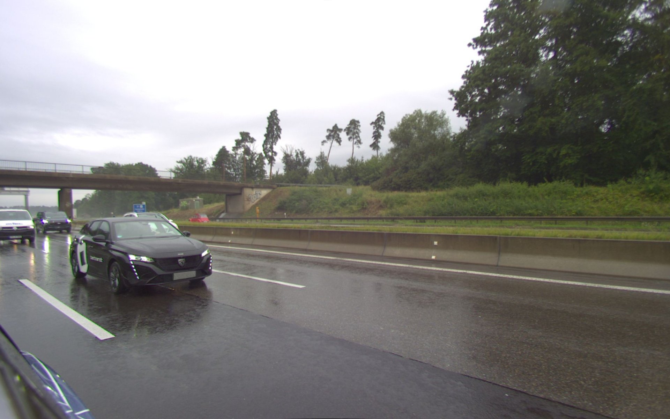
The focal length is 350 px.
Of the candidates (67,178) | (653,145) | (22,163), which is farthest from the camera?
(67,178)

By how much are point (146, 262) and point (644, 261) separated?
1019 centimetres

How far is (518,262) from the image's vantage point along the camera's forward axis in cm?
873

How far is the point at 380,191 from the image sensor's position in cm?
5404

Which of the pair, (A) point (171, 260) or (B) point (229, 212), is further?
(B) point (229, 212)

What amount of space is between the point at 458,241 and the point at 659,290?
4279mm

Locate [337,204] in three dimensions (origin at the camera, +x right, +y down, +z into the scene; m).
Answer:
(1.06, -0.56, 48.59)

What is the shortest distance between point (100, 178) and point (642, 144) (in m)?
62.3

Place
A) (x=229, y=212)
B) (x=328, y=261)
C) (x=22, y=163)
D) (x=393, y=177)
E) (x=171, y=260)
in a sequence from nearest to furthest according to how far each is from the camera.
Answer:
(x=171, y=260) < (x=328, y=261) < (x=22, y=163) < (x=393, y=177) < (x=229, y=212)

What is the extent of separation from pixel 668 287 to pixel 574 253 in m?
1.64

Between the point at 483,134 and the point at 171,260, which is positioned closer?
the point at 171,260

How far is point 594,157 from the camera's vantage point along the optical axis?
37.1m

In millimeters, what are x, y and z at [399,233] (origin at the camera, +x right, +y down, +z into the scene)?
(2221, 789, 11075)

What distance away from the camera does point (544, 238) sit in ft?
27.9

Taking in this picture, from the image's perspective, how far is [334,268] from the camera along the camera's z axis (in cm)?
1275

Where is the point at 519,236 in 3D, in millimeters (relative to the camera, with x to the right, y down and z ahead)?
(4834, 699, 8896)

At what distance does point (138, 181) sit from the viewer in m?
46.9

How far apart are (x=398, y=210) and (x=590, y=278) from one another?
33.6m

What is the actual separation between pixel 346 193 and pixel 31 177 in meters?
37.9

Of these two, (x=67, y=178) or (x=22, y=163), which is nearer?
(x=22, y=163)

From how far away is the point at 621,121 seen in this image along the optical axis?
33789mm

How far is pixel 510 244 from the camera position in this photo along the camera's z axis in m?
8.97

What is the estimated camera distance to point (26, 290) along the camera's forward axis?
23.7 ft
